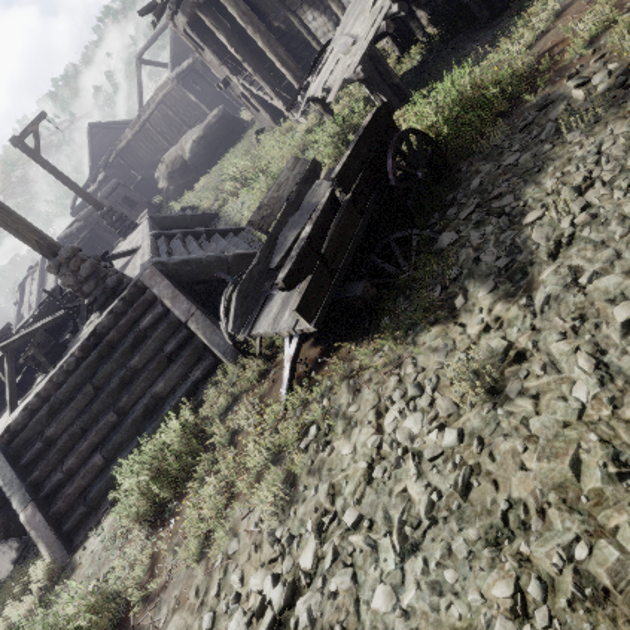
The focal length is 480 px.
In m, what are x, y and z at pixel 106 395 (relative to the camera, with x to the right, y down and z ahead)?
(-3.21, 1.21, 7.45)

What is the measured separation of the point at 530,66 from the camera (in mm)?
5993

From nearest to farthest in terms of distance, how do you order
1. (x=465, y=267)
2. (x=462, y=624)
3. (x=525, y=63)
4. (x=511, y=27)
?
(x=462, y=624) < (x=465, y=267) < (x=525, y=63) < (x=511, y=27)

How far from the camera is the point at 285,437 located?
188 inches

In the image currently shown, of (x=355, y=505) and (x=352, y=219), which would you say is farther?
(x=352, y=219)

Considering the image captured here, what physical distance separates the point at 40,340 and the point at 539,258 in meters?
8.74

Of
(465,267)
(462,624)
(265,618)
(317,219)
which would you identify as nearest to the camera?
(462,624)

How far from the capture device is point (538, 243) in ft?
13.0

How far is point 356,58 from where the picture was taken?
25.9ft

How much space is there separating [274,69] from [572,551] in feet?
53.2

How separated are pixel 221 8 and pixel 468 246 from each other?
56.8ft

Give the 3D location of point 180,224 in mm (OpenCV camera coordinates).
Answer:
(-4370, -2997, 15284)

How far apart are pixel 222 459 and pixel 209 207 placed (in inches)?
539

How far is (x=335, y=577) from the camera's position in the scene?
3.41 metres

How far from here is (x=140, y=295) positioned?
25.5ft

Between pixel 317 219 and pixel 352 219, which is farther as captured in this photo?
pixel 352 219

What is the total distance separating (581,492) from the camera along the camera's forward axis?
2.62 metres

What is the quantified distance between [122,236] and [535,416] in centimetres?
1684

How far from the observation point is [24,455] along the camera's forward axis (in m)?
7.67

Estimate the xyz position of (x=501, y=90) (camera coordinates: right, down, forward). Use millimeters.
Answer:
(2410, -2926, 5948)

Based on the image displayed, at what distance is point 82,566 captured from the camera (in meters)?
6.48

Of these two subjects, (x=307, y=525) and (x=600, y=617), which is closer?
(x=600, y=617)

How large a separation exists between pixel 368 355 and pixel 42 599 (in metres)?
5.62
